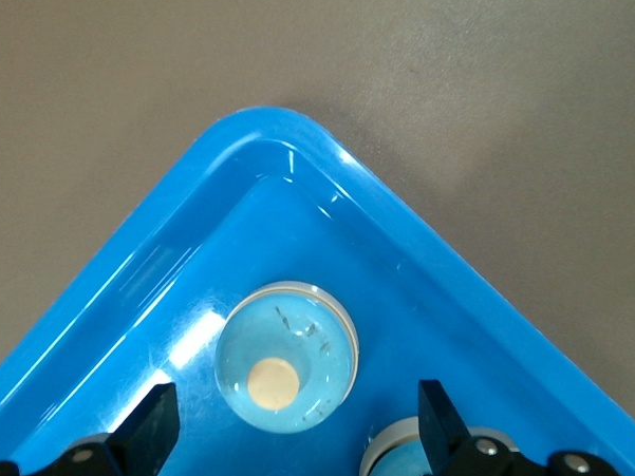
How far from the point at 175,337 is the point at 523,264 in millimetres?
170

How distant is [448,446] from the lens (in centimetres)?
11.2

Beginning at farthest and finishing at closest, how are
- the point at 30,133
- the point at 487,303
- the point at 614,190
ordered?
the point at 30,133 > the point at 614,190 > the point at 487,303

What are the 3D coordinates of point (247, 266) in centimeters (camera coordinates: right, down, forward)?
(-3.3, 1.4, 19.7)

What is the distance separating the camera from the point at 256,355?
16.0 cm

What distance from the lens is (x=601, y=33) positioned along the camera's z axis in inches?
7.08

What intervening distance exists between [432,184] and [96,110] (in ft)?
0.550

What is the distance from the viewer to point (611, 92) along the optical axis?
181 millimetres

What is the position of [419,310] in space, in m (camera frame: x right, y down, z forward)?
(0.049, 0.034, 0.192)

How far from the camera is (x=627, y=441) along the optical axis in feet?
0.518

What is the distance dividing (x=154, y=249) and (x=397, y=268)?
10.7 cm

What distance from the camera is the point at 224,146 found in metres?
0.163

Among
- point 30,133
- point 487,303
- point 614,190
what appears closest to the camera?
point 487,303

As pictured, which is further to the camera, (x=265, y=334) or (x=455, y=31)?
(x=455, y=31)

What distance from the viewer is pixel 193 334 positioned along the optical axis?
0.658ft

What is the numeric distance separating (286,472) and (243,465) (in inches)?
0.86

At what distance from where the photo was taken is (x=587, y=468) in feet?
0.300

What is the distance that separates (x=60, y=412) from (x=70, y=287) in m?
0.085

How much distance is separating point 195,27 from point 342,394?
182mm

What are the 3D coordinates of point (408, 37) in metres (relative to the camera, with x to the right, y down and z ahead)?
(0.042, -0.093, 0.188)

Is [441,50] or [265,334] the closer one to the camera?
[265,334]

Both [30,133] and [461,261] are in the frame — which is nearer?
[461,261]

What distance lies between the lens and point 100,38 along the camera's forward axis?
200 millimetres
